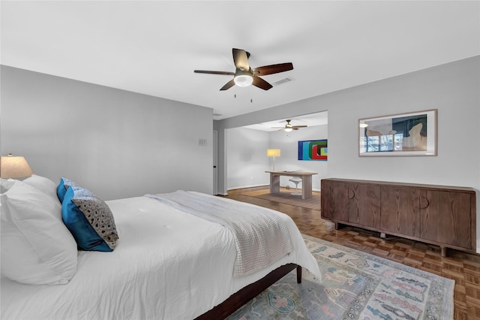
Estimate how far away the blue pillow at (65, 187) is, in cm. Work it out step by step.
Edge pixels: (72, 181), (59, 200)
Actual size ~ 20.3 cm
Apparent size = sqrt((72 - 59)**2 + (200 - 181)**2) = 23 px
Focal length ~ 210 px
Distance = focal length * actual size / apparent size = 210 * 20.3 / 23 = 185.3 cm
